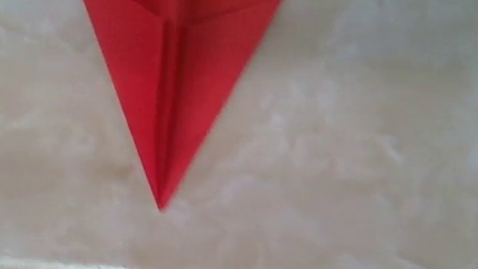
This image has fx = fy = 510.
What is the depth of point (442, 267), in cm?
27.1
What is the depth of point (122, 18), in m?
0.273
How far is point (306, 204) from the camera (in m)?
0.271
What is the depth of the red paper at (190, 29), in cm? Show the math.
Real span ≈ 9.9 cm
Edge pixels: (105, 57), (279, 2)
Apparent span = √((279 - 105)² + (57 - 2)²) = 182 px
Distance = focal length × real span / apparent span = 510 × 9.9 / 182 = 27.7 cm
